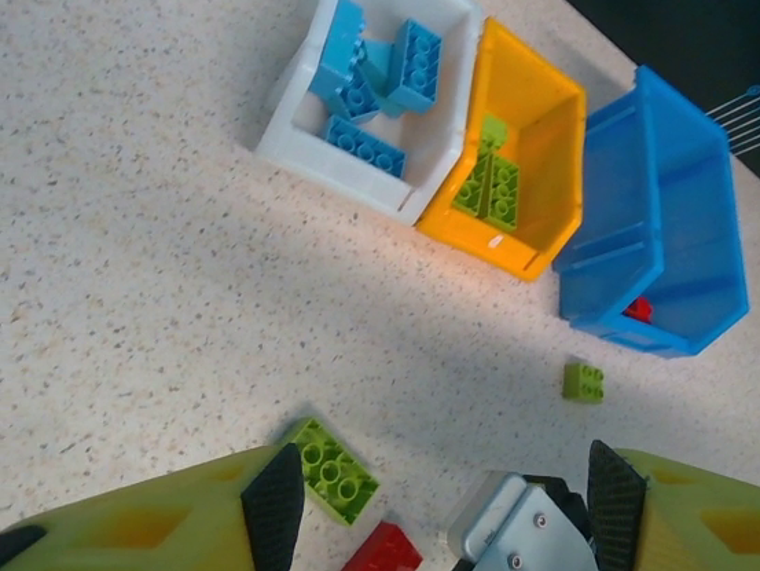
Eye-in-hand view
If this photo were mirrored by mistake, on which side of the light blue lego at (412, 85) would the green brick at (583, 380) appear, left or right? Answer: left
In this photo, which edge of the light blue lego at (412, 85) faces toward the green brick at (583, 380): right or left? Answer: right
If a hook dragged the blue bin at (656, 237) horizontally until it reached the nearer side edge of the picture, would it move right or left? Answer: right
